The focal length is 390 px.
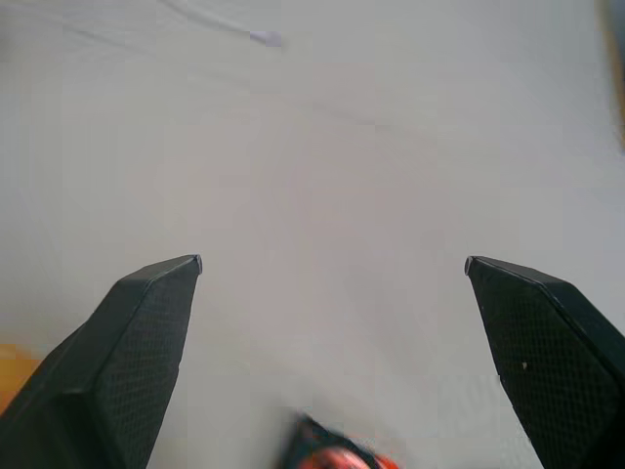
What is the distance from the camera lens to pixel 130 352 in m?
0.063

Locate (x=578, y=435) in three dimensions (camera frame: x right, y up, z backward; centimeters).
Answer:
(4.4, -3.3, -6.2)

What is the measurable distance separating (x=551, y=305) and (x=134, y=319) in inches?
2.90

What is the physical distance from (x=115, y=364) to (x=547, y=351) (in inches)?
2.91

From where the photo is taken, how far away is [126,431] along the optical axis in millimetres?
61

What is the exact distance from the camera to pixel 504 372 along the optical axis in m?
0.084

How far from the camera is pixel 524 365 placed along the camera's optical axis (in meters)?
0.076

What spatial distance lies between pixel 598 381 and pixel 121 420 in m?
0.074

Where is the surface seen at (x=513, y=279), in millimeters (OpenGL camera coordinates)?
(44, -10, -81)

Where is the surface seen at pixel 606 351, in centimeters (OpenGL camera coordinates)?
(4.7, -1.8, -5.9)

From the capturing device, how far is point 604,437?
2.27 inches

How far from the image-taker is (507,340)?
0.273ft

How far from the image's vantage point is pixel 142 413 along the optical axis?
0.219ft

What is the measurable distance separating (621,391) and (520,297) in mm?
25

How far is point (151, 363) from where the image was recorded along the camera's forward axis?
71 mm

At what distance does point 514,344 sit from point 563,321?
1.7 centimetres

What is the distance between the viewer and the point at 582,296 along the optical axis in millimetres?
71
